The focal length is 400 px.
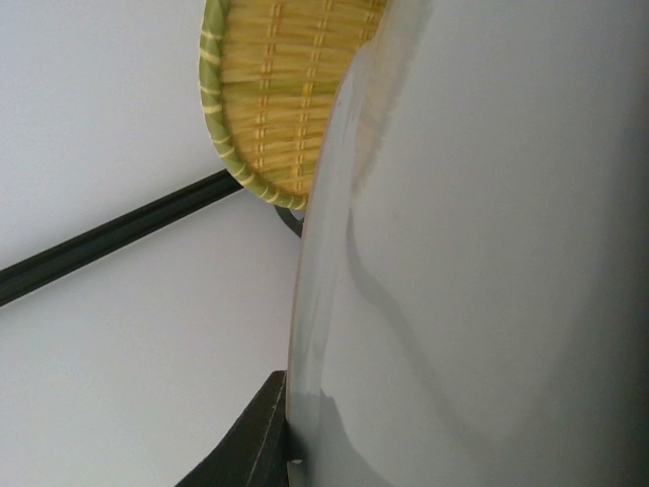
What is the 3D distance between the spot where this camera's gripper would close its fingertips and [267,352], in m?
0.405

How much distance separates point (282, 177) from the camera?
18.5 cm

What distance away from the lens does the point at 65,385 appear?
0.436 m

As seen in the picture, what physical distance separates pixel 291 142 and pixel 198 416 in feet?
1.193

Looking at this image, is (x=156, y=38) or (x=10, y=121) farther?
(x=156, y=38)

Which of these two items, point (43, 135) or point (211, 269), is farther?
point (211, 269)

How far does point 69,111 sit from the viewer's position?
0.424m

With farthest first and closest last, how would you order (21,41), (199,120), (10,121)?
(199,120), (10,121), (21,41)

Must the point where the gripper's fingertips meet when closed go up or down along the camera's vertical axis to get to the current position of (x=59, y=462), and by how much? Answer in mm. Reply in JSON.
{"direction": "down", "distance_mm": 180}

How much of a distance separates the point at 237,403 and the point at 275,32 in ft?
1.312

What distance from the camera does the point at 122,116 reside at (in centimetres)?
46.6

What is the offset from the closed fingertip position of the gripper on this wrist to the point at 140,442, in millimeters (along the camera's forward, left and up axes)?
(315, 197, -169)

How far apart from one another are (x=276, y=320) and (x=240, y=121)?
0.382 m

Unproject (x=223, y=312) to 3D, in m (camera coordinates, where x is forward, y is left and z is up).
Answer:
(0.507, 0.134, -0.084)

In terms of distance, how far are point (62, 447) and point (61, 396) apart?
0.055m

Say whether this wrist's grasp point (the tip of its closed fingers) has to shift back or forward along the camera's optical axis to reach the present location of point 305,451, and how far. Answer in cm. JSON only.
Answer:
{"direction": "back", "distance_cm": 3.7}

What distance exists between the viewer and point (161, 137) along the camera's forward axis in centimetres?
52.1

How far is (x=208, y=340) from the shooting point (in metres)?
0.483

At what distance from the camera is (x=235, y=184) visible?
2.067ft

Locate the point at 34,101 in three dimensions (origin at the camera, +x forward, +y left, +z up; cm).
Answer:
(39.6, 29.6, 14.6)

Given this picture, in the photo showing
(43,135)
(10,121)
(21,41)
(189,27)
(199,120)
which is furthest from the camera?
(199,120)

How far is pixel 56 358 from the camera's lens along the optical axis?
1.483 ft

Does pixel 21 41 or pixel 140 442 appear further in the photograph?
pixel 140 442

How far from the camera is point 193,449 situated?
0.411m

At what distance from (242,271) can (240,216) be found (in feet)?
0.327

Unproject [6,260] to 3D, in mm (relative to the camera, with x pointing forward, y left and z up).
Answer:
(482, 395, -16)

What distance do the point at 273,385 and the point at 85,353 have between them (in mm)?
477
